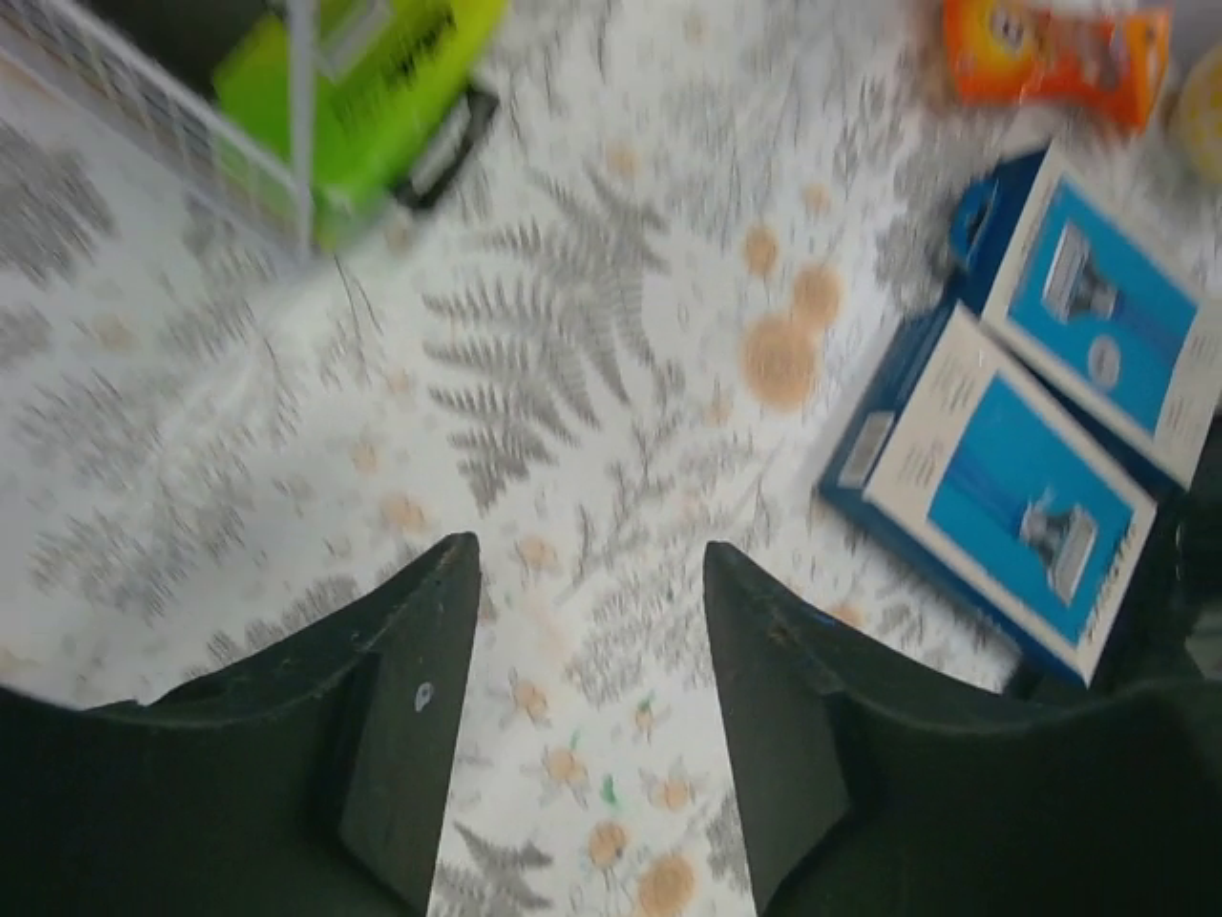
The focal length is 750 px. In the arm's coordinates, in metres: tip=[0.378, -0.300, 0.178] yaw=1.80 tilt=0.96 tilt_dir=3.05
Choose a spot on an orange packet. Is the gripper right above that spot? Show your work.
Orange packet: pixel (1012, 48)
Going straight down, the gripper lands at: (423, 512)
Offset right in the image: about 0.300 m
Offset up in the image: about 0.244 m
Image right, in the arm's axes = (cos(yaw), sin(yaw)) = (cos(1.80), sin(1.80)) = (-0.227, 0.974)
Image up, in the arm's axes = (-sin(yaw), cos(yaw)) = (-0.974, -0.227)
Move = offset right * image right + offset up * image up = 0.300 * (-0.227, 0.974) + 0.244 * (-0.974, -0.227) = (-0.306, 0.237) m
Goal = tip + move = (0.378, -0.300) + (-0.306, 0.237) = (0.072, -0.063) m
Distance to move = sqrt((-0.306)^2 + 0.237^2) = 0.387 m
Lined up (within 0.02 m)? 0.387 >= 0.02, so no
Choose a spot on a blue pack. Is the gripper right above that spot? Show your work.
Blue pack: pixel (961, 463)
Going straight down, the gripper lands at: (423, 512)
Offset right in the image: about 0.256 m
Offset up in the image: about 0.023 m
Image right, in the arm's axes = (cos(yaw), sin(yaw)) = (cos(1.80), sin(1.80)) = (-0.227, 0.974)
Image up, in the arm's axes = (-sin(yaw), cos(yaw)) = (-0.974, -0.227)
Move = offset right * image right + offset up * image up = 0.256 * (-0.227, 0.974) + 0.023 * (-0.974, -0.227) = (-0.081, 0.244) m
Goal = tip + move = (0.378, -0.300) + (-0.081, 0.244) = (0.297, -0.056) m
Distance to move = sqrt((-0.081)^2 + 0.244^2) = 0.257 m
Lined up (within 0.02 m)? 0.257 >= 0.02, so no
